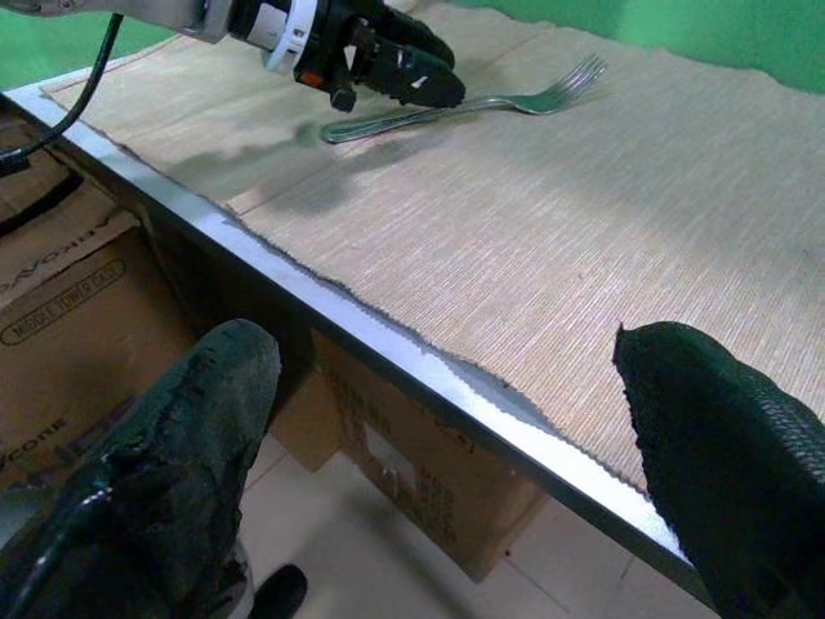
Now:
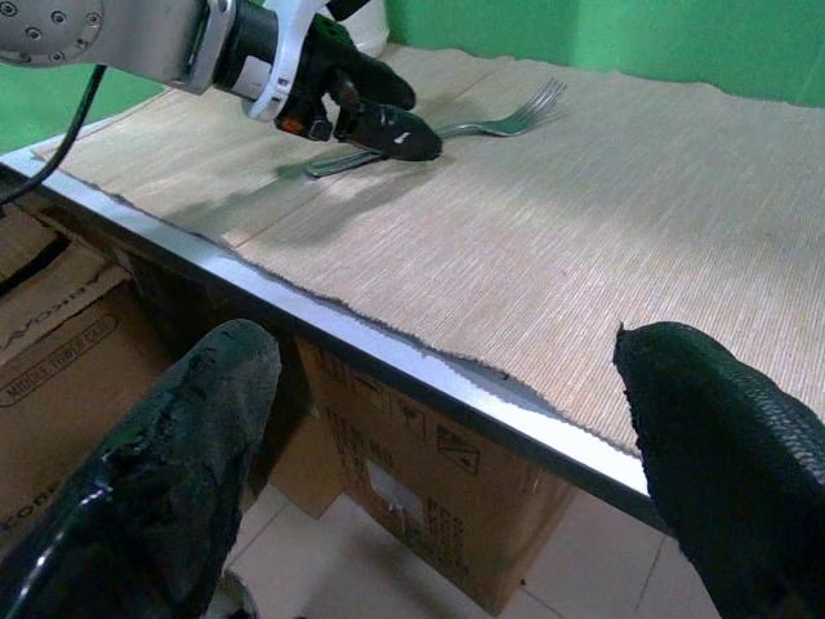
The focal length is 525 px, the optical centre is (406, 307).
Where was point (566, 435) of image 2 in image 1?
[562, 454]
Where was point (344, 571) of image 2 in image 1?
[336, 525]
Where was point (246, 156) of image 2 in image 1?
[261, 113]
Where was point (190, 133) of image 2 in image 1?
[205, 82]
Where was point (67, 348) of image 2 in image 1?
[75, 290]
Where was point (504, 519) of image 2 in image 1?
[495, 497]
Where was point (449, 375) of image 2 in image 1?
[447, 377]
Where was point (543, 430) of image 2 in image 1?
[538, 446]
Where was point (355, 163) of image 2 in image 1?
[374, 131]
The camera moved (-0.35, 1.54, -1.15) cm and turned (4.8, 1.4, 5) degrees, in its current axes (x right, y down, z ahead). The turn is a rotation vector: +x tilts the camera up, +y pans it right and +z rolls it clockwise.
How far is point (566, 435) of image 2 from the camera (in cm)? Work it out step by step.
Same point in image 1: (562, 454)
Lens distortion: small
Corrected for the turn = (562, 454) rotated by (-4.8, -1.4, -5) degrees = (566, 487)
Disparity in y = 487 - 435 = 52 px
Pixels from centre = 487 - 307 = 180 px
Depth = (focal length × move down - pixels from centre × move ahead) / disparity = (525 × 1.54 - 180 × (-1.15)) / 52 = (808.5 - (-207)) / 52 = 1015.5 / 52 = 19.5 cm
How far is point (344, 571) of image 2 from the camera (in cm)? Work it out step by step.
Same point in image 1: (336, 525)
Lens distortion: small
Corrected for the turn = (336, 525) rotated by (-4.8, -1.4, -5) degrees = (342, 585)
Disparity in y = 585 - 571 = 14 px
Pixels from centre = 585 - 307 = 278 px
Depth = (focal length × move down - pixels from centre × move ahead) / disparity = (525 × 1.54 - 278 × (-1.15)) / 14 = (808.5 - (-319.7)) / 14 = 1128.2 / 14 = 80.6 cm
